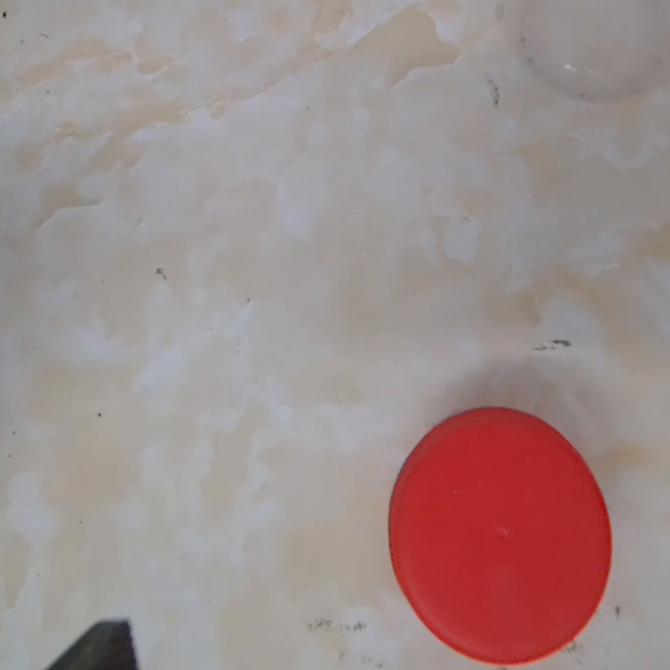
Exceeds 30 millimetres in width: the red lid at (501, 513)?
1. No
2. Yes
2

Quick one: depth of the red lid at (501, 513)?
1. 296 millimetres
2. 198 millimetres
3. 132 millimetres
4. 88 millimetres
2

